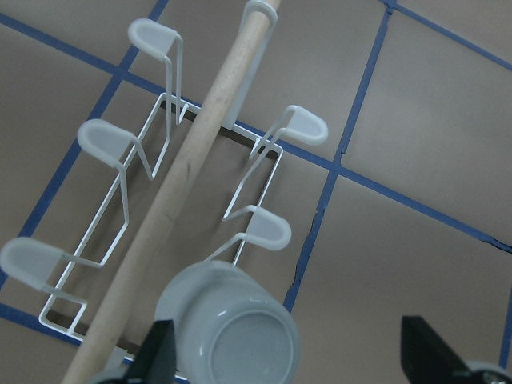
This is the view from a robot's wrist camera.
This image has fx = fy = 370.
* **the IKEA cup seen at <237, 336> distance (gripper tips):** 2.9cm
